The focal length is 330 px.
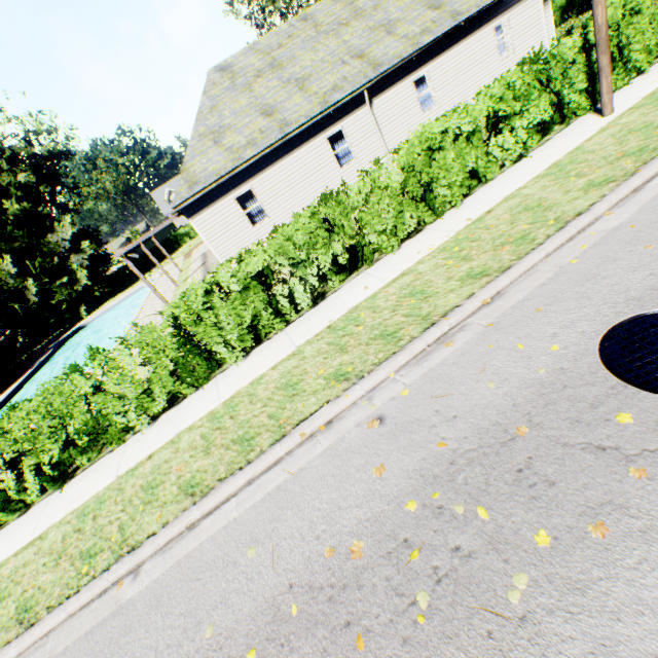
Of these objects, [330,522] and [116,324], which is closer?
[330,522]

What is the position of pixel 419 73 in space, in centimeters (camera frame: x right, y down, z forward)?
(426, -1197, 1541)

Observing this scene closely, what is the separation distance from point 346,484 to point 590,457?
2.25 metres

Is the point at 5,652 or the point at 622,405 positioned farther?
the point at 5,652

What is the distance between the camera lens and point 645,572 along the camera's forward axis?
6.75 ft

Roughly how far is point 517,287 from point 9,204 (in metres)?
39.6

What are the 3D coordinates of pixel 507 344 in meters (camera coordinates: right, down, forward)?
(2.16, 0.19, 3.99)

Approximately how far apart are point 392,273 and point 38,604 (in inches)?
294

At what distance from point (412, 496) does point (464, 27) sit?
20.7 metres

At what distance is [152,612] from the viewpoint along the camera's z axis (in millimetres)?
3602

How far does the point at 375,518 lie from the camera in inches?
124

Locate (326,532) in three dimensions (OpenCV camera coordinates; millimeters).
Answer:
(-26, 2042, 3309)

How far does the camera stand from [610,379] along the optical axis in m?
3.06

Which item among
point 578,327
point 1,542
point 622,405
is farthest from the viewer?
point 1,542

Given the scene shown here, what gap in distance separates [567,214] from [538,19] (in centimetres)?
1894

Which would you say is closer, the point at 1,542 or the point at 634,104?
the point at 1,542

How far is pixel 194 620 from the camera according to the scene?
3287mm

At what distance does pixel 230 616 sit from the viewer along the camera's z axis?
3.14 meters

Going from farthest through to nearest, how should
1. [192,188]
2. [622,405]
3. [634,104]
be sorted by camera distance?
1. [192,188]
2. [634,104]
3. [622,405]

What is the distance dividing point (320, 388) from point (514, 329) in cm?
275

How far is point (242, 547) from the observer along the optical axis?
12.0 ft

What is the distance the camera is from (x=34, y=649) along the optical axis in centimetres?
404

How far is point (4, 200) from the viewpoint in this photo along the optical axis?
90.8 feet
